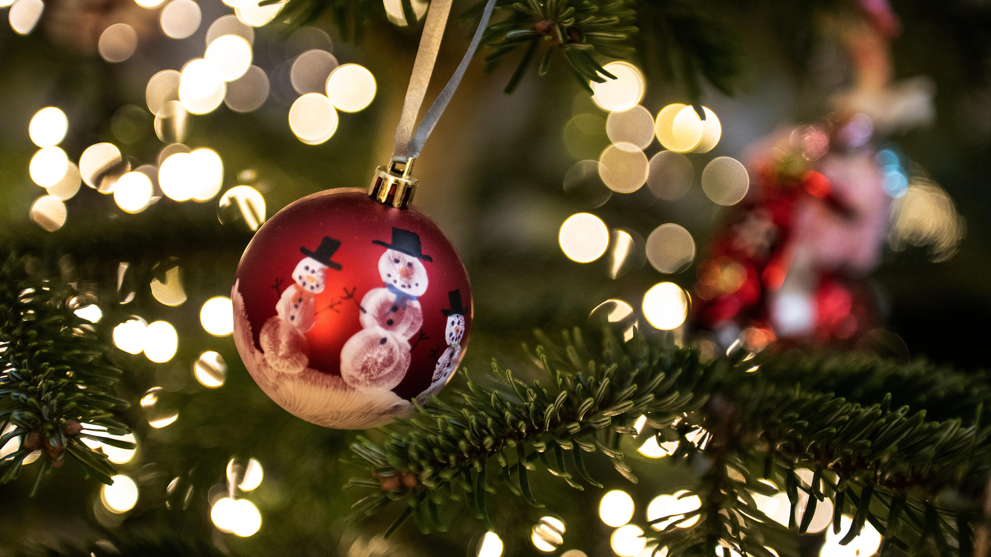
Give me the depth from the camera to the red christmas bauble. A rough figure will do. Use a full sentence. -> The camera depth at the red christmas bauble is 205 mm.
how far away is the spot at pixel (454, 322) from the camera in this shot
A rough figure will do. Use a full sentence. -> The photo places the spot at pixel (454, 322) at a depth of 217 mm.
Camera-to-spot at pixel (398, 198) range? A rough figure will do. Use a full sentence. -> In camera coordinates, the spot at pixel (398, 198) has a depth of 221 mm.
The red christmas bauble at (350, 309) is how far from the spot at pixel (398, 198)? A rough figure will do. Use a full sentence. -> The straight-line distance between the spot at pixel (398, 198) and the red christmas bauble at (350, 309) is 39 mm.
